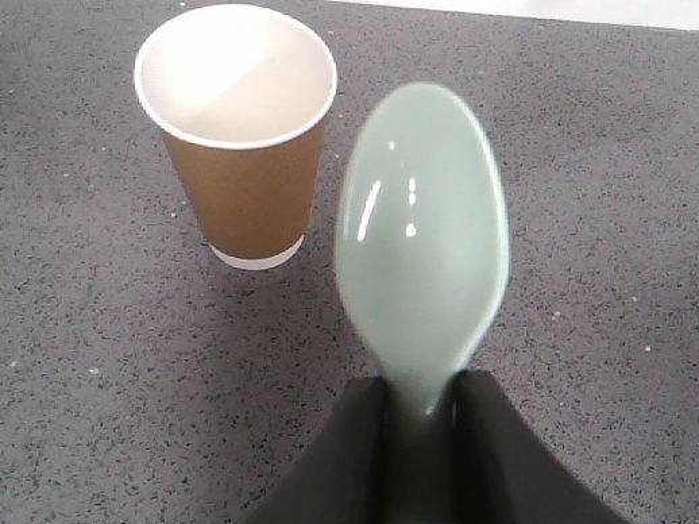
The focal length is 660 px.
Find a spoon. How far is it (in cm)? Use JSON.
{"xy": [421, 223], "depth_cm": 12.4}
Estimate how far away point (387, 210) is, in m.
0.125
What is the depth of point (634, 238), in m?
0.451
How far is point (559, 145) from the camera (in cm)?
48.6
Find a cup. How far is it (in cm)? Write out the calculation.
Location: (235, 79)
Edge pixels: (202, 8), (306, 226)
Apparent span = sqrt((306 - 202)**2 + (226 - 8)**2) = 242 px
Actual span ~ 12.6 cm
Depth = focal length * actual span / apparent span = 660 * 12.6 / 242 = 34.4 cm
